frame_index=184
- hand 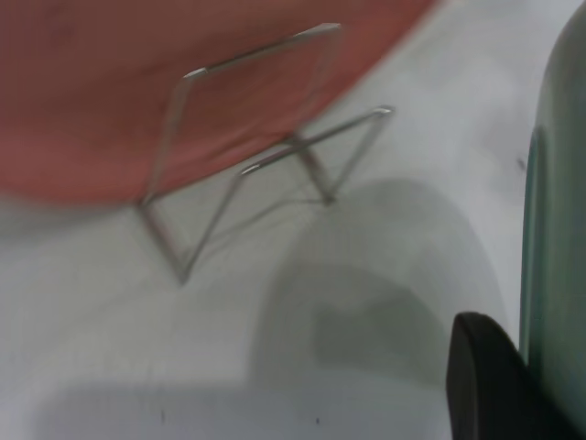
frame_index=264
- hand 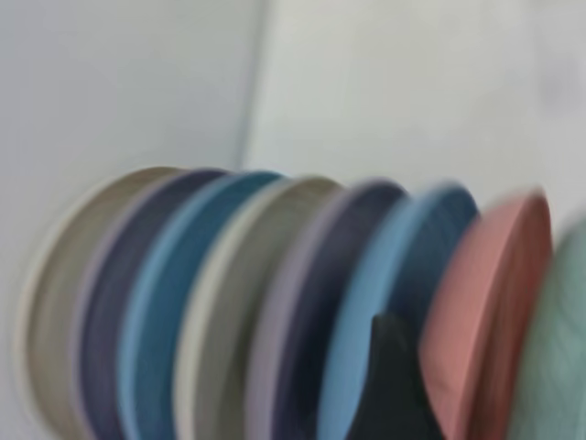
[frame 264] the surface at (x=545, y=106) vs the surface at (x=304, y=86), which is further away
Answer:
the surface at (x=304, y=86)
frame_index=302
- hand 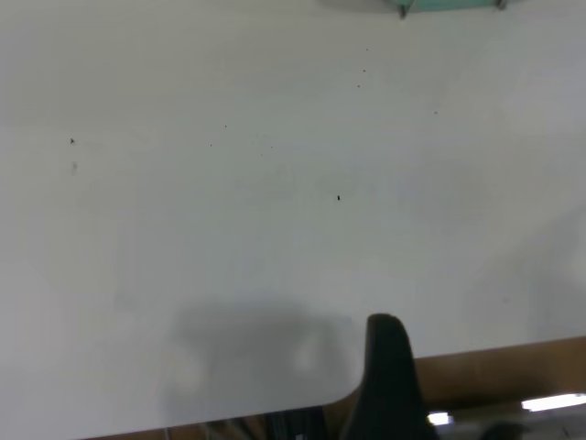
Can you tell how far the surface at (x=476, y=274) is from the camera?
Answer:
approx. 41.7 centimeters
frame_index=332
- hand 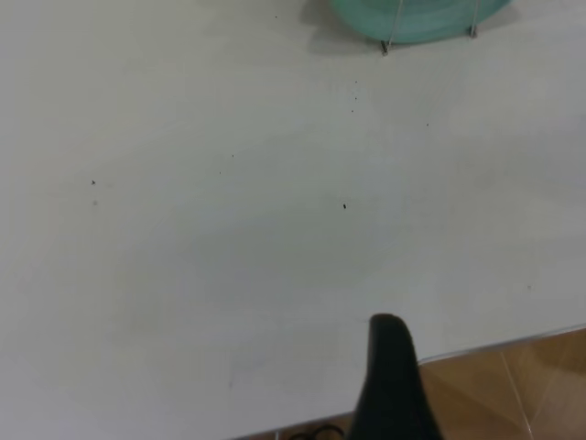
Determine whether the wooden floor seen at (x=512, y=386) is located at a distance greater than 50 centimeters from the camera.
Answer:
no
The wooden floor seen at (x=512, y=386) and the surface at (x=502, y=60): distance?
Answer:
approx. 27.4 centimeters
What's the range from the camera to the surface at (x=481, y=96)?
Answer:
approx. 47.2 centimeters
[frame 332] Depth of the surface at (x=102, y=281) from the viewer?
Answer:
approx. 41.8 centimeters
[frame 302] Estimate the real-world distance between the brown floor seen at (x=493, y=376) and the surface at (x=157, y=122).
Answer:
approx. 31.4 centimeters
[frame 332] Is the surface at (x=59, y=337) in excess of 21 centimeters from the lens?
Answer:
yes
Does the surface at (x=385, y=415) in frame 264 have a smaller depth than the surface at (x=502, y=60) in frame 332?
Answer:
yes
